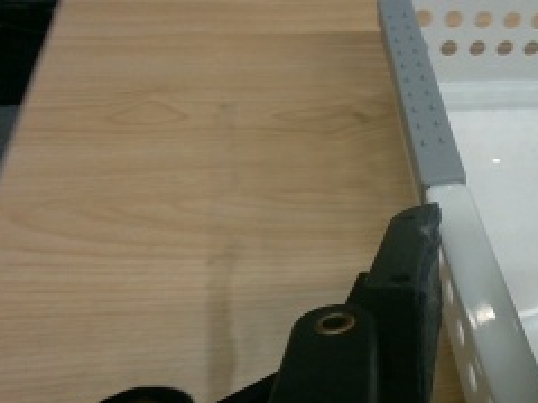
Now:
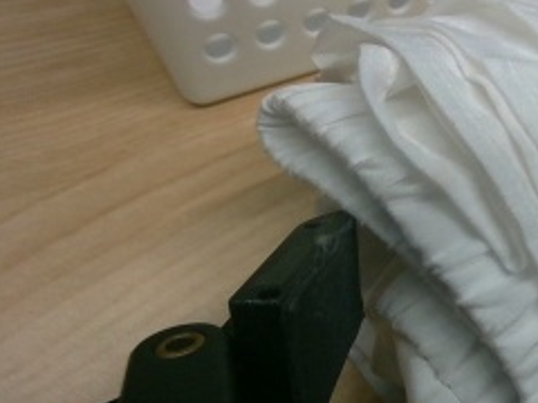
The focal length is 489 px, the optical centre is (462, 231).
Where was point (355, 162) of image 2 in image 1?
out of view
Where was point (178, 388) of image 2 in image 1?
on the gripper
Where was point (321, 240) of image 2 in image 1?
on the gripper
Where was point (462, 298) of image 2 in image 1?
out of view
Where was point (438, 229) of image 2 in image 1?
out of view
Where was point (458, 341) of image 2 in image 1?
out of view
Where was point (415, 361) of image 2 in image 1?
out of view
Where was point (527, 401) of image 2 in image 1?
out of view
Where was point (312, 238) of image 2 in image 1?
on the gripper
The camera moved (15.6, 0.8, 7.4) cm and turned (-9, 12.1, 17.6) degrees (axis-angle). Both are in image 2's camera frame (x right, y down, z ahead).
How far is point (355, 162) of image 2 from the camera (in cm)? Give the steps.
In image 1: out of view, so can't triangulate
Depth by eye ≈ 8.9 cm
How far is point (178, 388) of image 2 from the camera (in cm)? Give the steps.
In image 1: it moves with the camera, so can't triangulate
Depth by eye ≈ 5.6 cm
